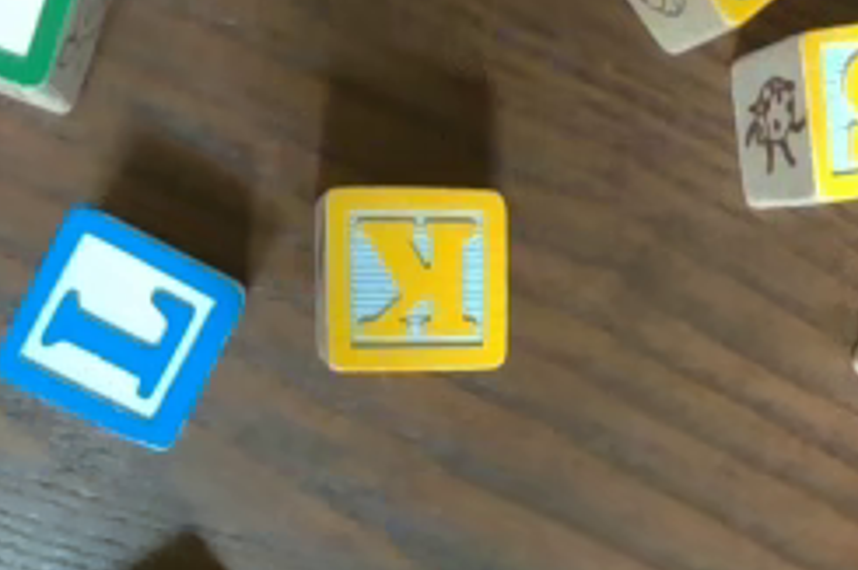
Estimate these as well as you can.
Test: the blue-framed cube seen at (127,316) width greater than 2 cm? Yes
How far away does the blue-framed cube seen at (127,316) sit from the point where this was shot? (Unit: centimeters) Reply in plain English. Along the camera's viewing axis, the blue-framed cube seen at (127,316) is 17.9 cm out.
